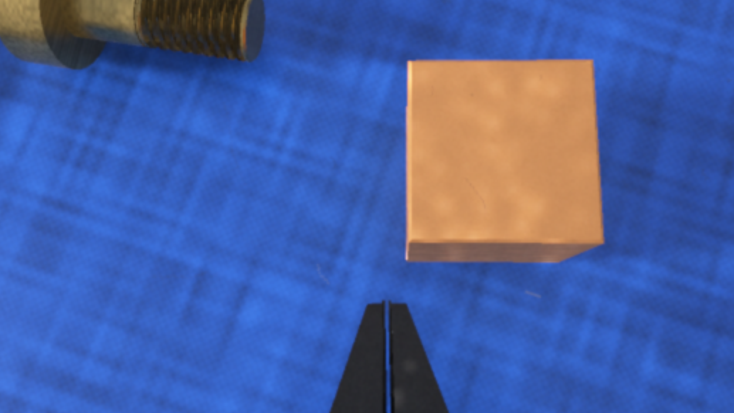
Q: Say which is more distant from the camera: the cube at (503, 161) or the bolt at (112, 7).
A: The more distant is the bolt.
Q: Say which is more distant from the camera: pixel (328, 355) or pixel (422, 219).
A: The more distant is pixel (328, 355).
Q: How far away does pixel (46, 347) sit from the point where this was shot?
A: That's 0.185 m.
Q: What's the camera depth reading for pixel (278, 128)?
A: Roughly 0.193 m from the viewpoint.
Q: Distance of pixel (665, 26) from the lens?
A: Depth: 0.193 m.
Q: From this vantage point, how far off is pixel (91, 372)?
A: Depth: 0.183 m.
